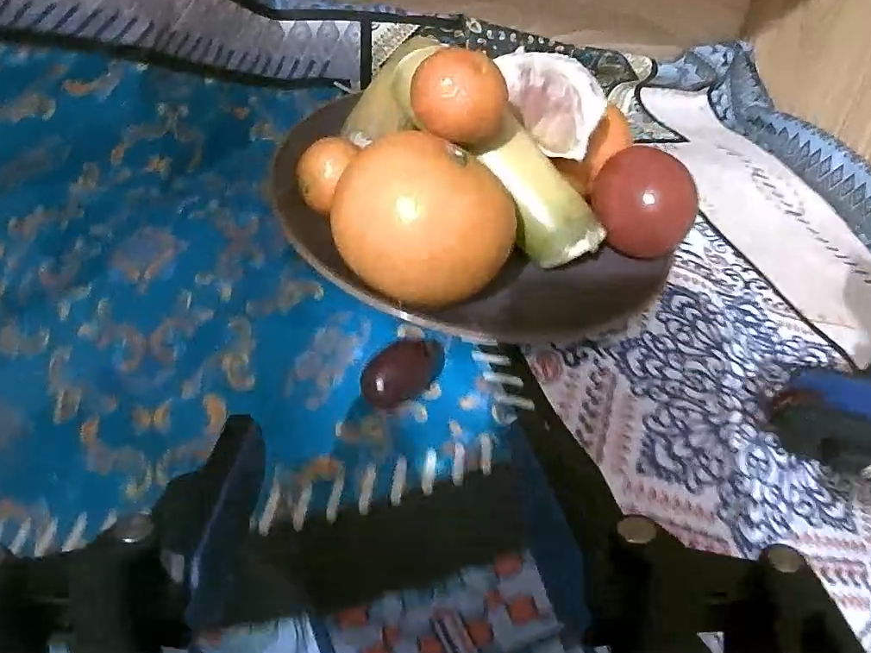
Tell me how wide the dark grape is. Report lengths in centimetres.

Approx. 2.0 cm.

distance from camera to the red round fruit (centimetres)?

Approx. 19.6 cm.

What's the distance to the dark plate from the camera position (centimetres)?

Approx. 19.4 cm.

